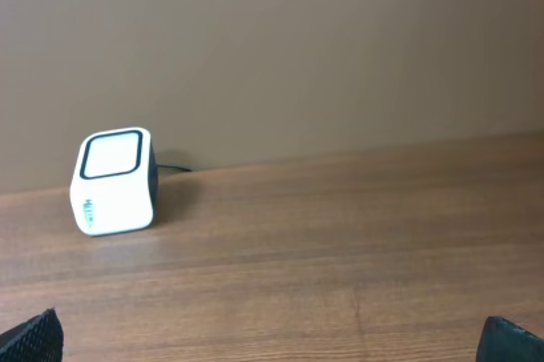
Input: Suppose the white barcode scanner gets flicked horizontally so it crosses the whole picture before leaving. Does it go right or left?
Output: right
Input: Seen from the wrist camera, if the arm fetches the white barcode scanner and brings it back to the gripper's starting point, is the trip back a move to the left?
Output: no
